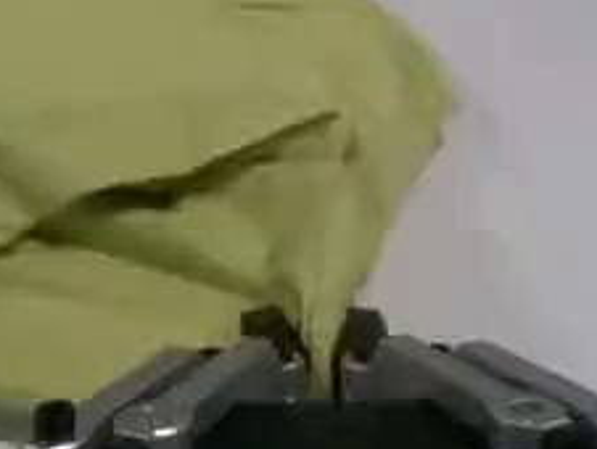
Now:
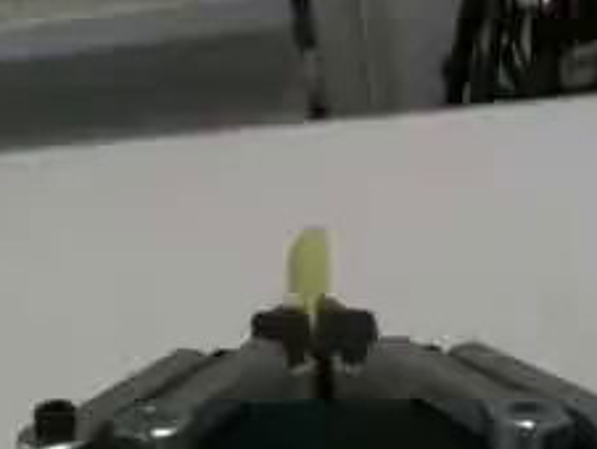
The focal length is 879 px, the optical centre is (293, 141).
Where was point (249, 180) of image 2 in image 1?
out of view
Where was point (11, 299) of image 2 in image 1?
out of view
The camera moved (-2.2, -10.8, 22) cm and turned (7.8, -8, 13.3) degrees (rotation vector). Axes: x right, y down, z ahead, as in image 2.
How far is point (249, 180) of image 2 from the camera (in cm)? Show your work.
Match in image 1: out of view, so can't triangulate
Depth ≈ 38.7 cm
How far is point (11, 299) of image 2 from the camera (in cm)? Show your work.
Match in image 1: out of view, so can't triangulate
Depth ≈ 33.2 cm
